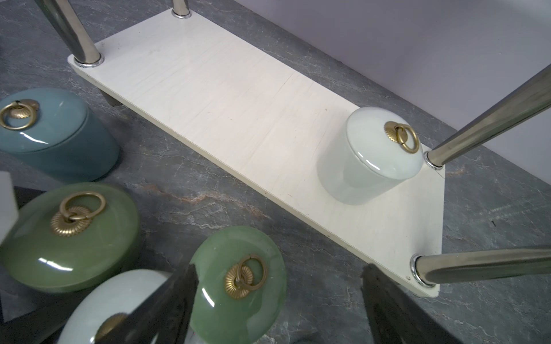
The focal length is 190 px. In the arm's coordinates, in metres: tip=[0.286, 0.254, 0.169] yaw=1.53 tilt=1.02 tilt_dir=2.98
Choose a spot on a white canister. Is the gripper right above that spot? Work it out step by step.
White canister: at (372, 156)
Spot straight below the gripper: (263, 282)
Error right in the image ≈ 0.081 m
Error up in the image ≈ 0.083 m
Image right, in the arm's axes = (cos(yaw), sin(yaw)) = (cos(1.53), sin(1.53)) = (0.041, 0.999)
Image up, in the arm's axes = (-sin(yaw), cos(yaw)) = (-0.999, 0.041)
Move = error right × image right + error up × image up = 0.081 × (0.041, 0.999) + 0.083 × (-0.999, 0.041) = (-0.080, 0.084) m
Goal = tip + move = (0.286, 0.254) + (-0.080, 0.084) = (0.206, 0.338) m
Distance to move = √((-0.080)² + 0.084²) = 0.116 m
Lined up (within 0.02 m)? 0.116 ≥ 0.02, so no
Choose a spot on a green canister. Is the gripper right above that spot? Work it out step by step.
Green canister: at (69, 245)
Spot straight below the gripper: (263, 282)
Error right in the image ≈ -0.142 m
Error up in the image ≈ 0.020 m
Image right, in the arm's axes = (cos(yaw), sin(yaw)) = (cos(1.53), sin(1.53)) = (0.041, 0.999)
Image up, in the arm's axes = (-sin(yaw), cos(yaw)) = (-0.999, 0.041)
Move = error right × image right + error up × image up = -0.142 × (0.041, 0.999) + 0.020 × (-0.999, 0.041) = (-0.026, -0.141) m
Goal = tip + move = (0.286, 0.254) + (-0.026, -0.141) = (0.260, 0.113) m
Distance to move = √((-0.026)² + (-0.141)²) = 0.143 m
Lined up (within 0.02 m)? 0.143 ≥ 0.02, so no
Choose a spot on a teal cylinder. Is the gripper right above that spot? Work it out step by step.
Teal cylinder: at (67, 146)
Spot straight below the gripper: (263, 282)
Error right in the image ≈ -0.190 m
Error up in the image ≈ 0.103 m
Image right, in the arm's axes = (cos(yaw), sin(yaw)) = (cos(1.53), sin(1.53)) = (0.041, 0.999)
Image up, in the arm's axes = (-sin(yaw), cos(yaw)) = (-0.999, 0.041)
Move = error right × image right + error up × image up = -0.190 × (0.041, 0.999) + 0.103 × (-0.999, 0.041) = (-0.111, -0.186) m
Goal = tip + move = (0.286, 0.254) + (-0.111, -0.186) = (0.175, 0.068) m
Distance to move = √((-0.111)² + (-0.186)²) = 0.217 m
Lined up (within 0.02 m)? 0.217 ≥ 0.02, so no
